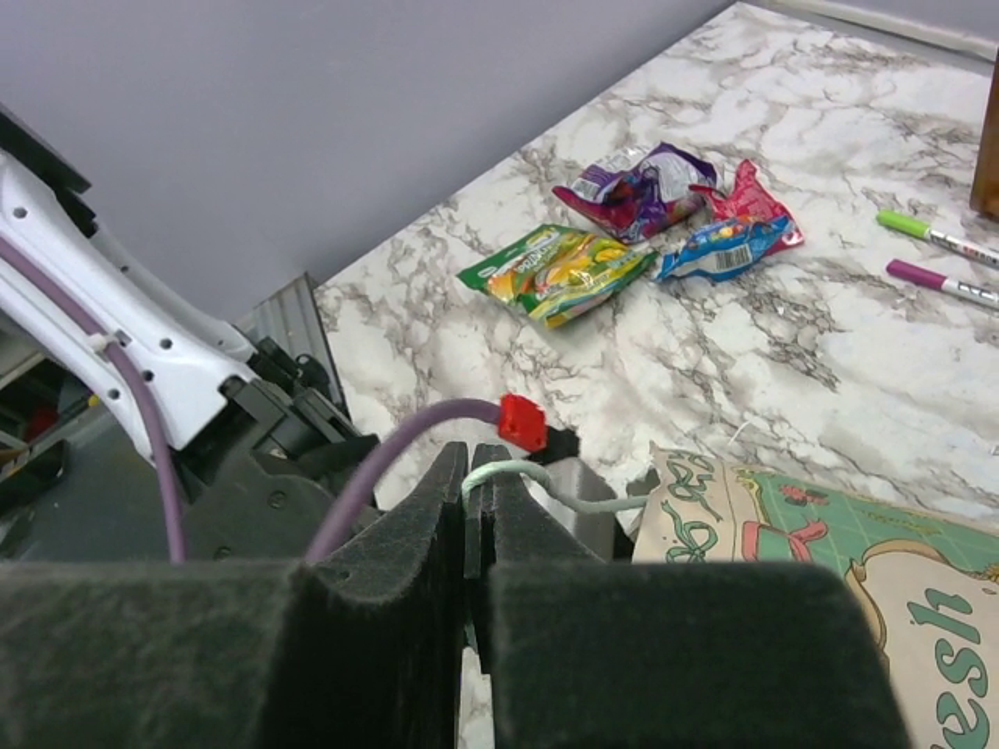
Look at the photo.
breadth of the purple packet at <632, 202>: 0.124 metres
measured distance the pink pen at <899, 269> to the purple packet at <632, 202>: 0.243 metres
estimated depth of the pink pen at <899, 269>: 0.481 metres
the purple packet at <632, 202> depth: 0.612 metres
